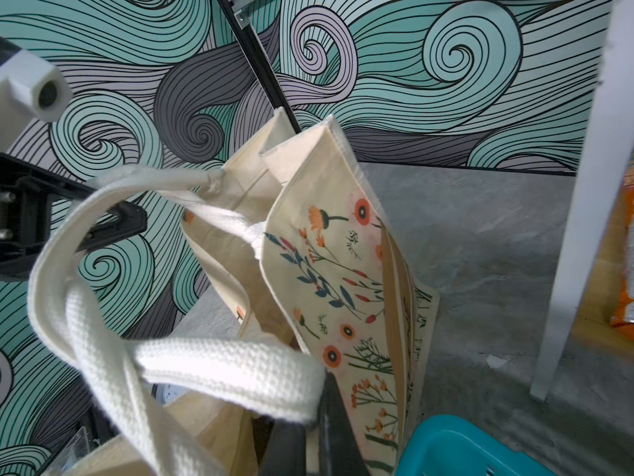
Q: Tell me how far into the scene point <223, 30> sits, measured from the camera. Measure in mm. Just the number.
A: 594
Q: How far is point <536, 112> from me, looking through this camera? Measure in mm. Just the number.
A: 424
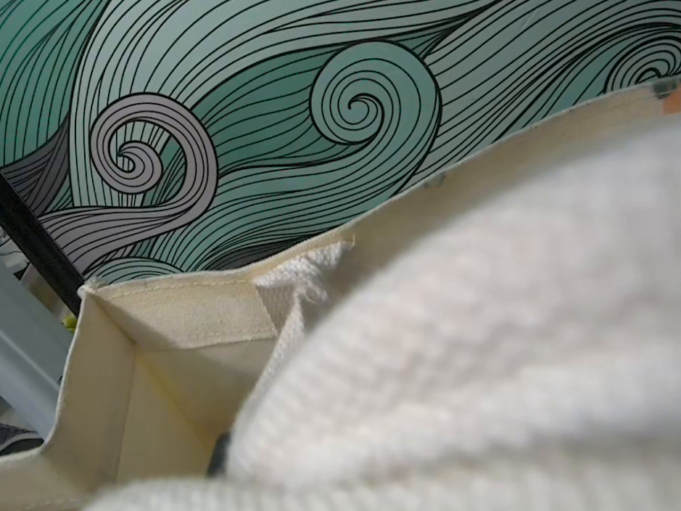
Q: Tell me how far into the scene point <163, 259> sits, measured from the camera. Measure in mm. Just the number.
A: 681
Q: How far is point <183, 79> from me, looking through this camera? Measure in mm. Just the number.
A: 531
